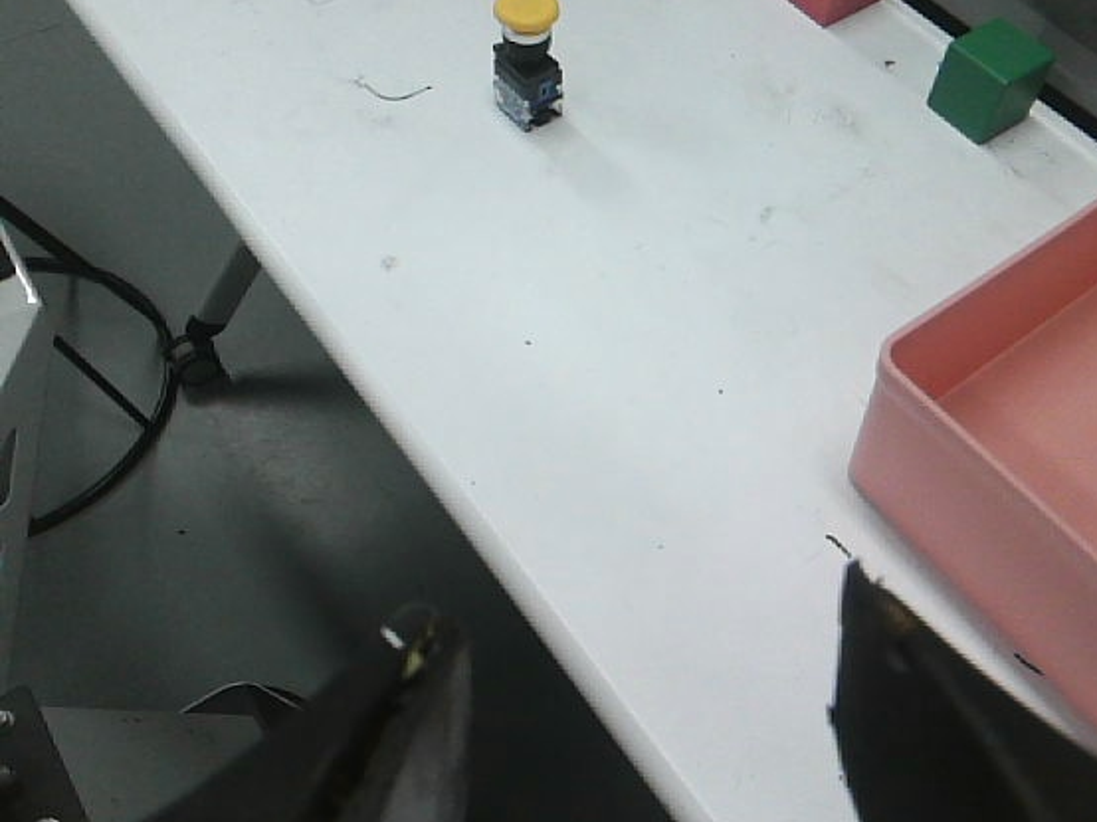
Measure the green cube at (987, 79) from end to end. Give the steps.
Real size ~ 6.4 cm
Edges: (947, 54), (1031, 106)
Size in the image = sqrt((1031 - 947)**2 + (106 - 54)**2) = 99 px
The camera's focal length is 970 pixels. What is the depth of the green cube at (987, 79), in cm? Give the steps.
Depth = focal length * real size / size in the image = 970 * 6.4 / 99 = 62.7 cm
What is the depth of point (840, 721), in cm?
11.3
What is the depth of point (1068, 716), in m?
0.429
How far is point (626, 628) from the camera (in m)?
0.436
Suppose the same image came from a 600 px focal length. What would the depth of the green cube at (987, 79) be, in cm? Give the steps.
Depth = focal length * real size / size in the image = 600 * 6.4 / 99 = 38.8 cm
